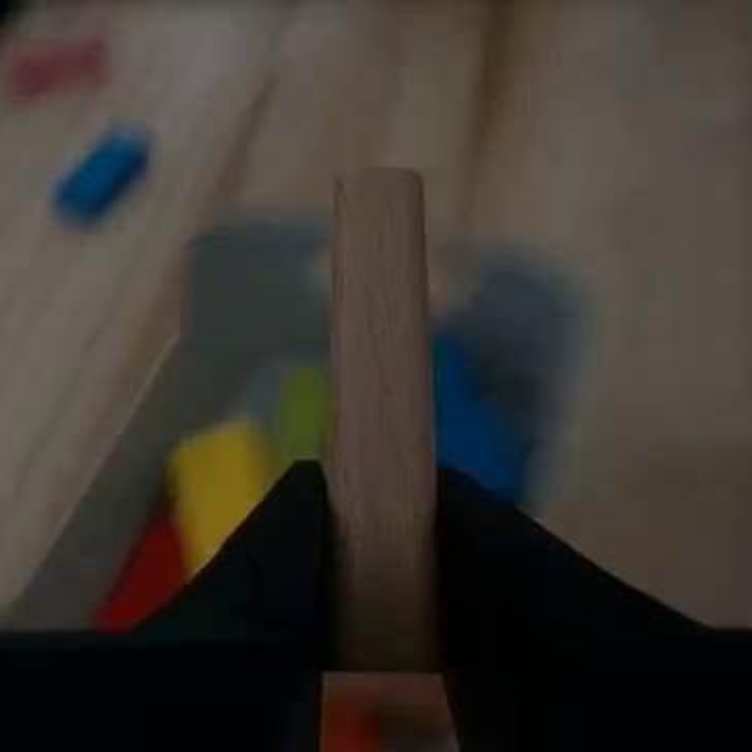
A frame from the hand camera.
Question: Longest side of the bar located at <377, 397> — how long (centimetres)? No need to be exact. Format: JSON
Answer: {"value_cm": 7}

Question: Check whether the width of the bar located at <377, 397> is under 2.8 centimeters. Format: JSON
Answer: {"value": true}

